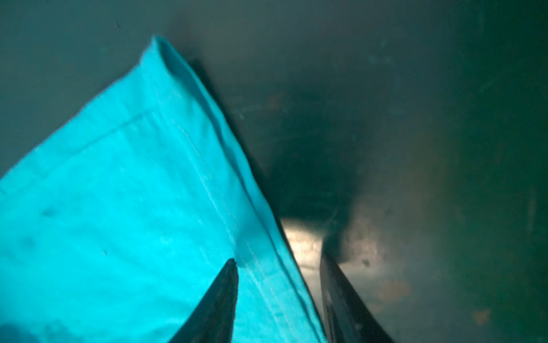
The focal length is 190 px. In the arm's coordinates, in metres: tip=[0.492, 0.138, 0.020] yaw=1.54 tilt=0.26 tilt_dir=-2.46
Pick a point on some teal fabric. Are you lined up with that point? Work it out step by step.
Teal fabric: pixel (132, 204)
Where the gripper would land: (272, 270)
Offset right in the picture ≈ -0.073 m
Offset up in the picture ≈ 0.029 m
Picture right, in the arm's axes = (cos(yaw), sin(yaw)) = (cos(1.54), sin(1.54)) = (0.031, 1.000)
Picture up, in the arm's axes = (-sin(yaw), cos(yaw)) = (-1.000, 0.031)
Move = offset right · picture right + offset up · picture up = -0.073 · (0.031, 1.000) + 0.029 · (-1.000, 0.031) = (-0.031, -0.072) m
New position = tip + move = (0.492, 0.138) + (-0.031, -0.072) = (0.461, 0.066) m
Length of the move = √((-0.031)² + (-0.072)²) = 0.078 m
Lined up (within 0.02 m)? 0.078 ≥ 0.02, so no
